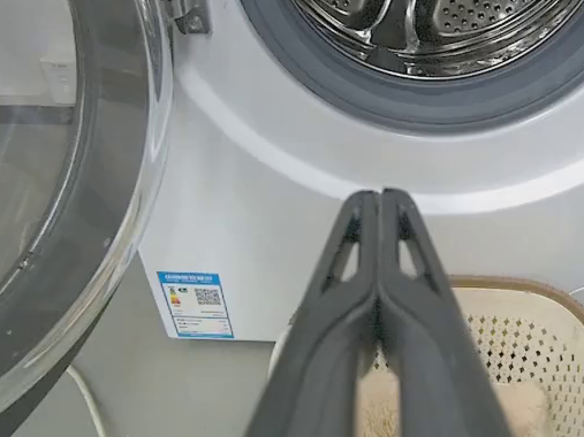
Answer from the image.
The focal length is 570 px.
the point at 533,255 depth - 0.536 meters.
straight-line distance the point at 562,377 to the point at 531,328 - 0.057 meters.
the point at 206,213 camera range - 0.575 meters.
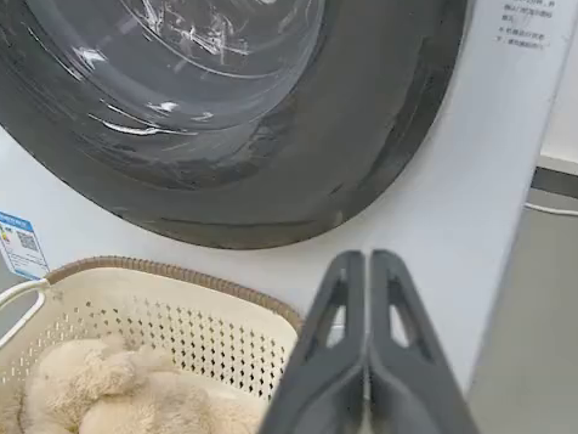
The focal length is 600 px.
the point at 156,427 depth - 0.540 meters.
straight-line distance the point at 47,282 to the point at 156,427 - 0.197 meters.
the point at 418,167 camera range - 0.444 meters.
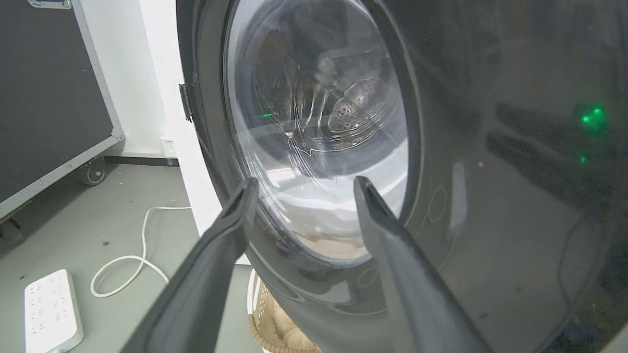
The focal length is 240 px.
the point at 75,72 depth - 0.838 meters.
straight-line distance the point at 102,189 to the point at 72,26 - 0.629 meters.
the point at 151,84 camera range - 0.958 meters.
